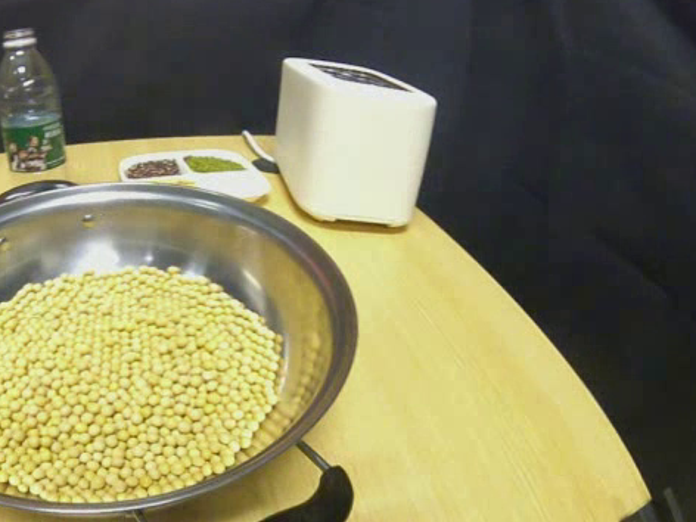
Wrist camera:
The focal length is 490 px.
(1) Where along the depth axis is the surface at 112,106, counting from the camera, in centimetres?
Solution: 63.5 cm.
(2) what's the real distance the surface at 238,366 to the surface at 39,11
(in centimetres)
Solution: 64.7 cm.
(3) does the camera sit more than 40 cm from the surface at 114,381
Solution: Nope.
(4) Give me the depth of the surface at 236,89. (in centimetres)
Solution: 72.2 cm.
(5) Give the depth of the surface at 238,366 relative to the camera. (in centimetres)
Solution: 23.7 cm.
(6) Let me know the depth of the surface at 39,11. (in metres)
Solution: 0.496 m.
